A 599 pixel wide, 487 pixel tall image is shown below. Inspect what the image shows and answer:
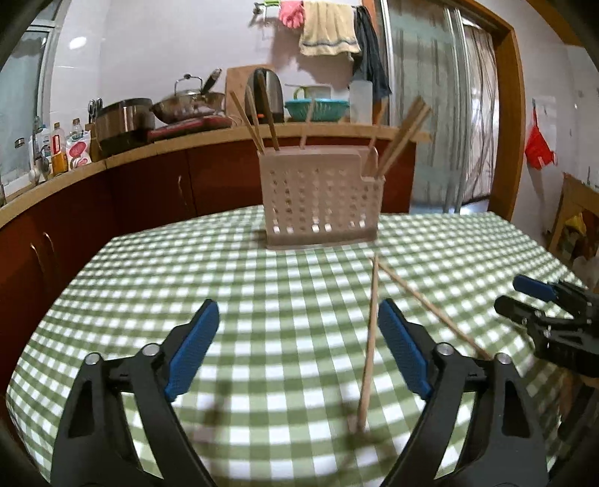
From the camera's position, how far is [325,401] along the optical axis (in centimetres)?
14.5

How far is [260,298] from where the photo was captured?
255 millimetres

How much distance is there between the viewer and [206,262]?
12.74 inches

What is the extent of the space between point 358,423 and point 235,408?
0.093 metres

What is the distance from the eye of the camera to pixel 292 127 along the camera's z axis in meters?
0.586

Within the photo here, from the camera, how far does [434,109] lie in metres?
1.259

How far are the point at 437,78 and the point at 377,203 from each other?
1.654 metres

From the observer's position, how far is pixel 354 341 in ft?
0.647

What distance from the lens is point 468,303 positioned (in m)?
0.220

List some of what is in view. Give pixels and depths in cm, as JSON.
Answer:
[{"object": "beige perforated utensil holder", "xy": [322, 199], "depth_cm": 31.4}, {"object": "wooden counter", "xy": [210, 135], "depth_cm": 57.8}, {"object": "green checked table", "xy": [262, 300], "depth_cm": 25.2}]

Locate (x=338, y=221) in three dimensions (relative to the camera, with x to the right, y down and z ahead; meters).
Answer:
(0.058, -0.029, 0.336)

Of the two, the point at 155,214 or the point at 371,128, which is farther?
the point at 155,214

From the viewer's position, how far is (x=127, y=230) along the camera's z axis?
0.707 metres

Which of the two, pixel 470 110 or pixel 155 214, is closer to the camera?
pixel 155 214

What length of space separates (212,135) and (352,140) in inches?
16.06

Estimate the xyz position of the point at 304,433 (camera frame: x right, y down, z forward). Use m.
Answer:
(0.004, 0.135, 0.121)

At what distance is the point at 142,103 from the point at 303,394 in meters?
1.103

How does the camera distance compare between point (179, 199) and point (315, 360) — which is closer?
point (315, 360)
